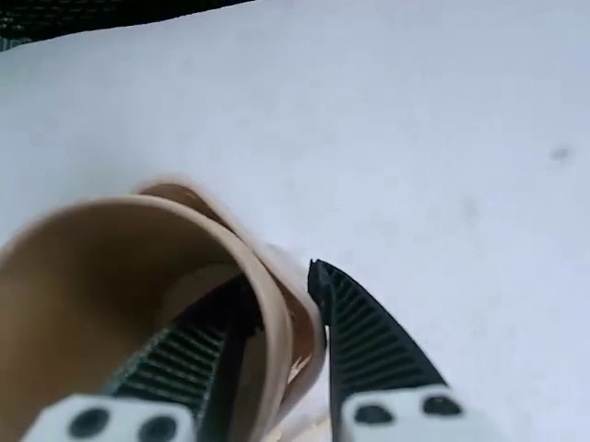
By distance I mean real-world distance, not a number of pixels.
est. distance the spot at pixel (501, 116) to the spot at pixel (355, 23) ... 10.4cm
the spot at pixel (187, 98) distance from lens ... 26.7cm
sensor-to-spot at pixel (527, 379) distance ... 22.6cm
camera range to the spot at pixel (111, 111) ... 27.3cm
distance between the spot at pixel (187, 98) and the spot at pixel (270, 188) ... 8.1cm
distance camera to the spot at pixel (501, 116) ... 23.9cm
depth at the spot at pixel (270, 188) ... 25.5cm
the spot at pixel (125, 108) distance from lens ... 27.2cm
